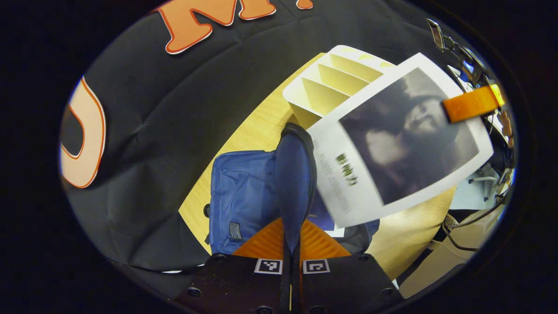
| distance from camera to the schoolbag at <242, 196> | 35.7 centimeters |
| the point at <336, 79> range from camera | 35.2 centimeters |
| foreground pick, the wooden table at <250, 135> vs the cream bookshelf at <330, 82> | the cream bookshelf |
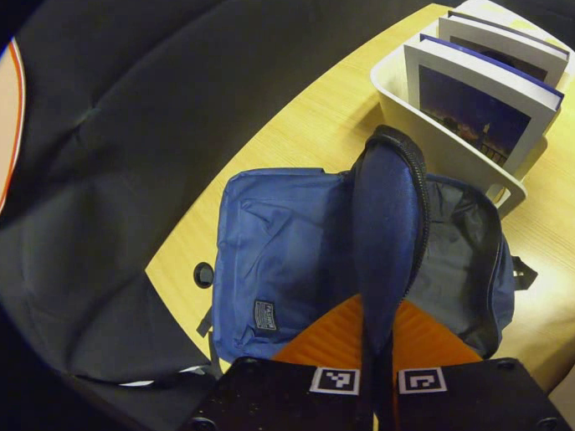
| distance from camera to the cream plastic bookshelf at <436, 141> | 28.2 centimeters |
| the blue cloth schoolbag at <285, 258> range from camera | 35.9 centimeters |
| foreground pick, the point at <405, 345> vs the point at <196, 324> | the point at <405, 345> |
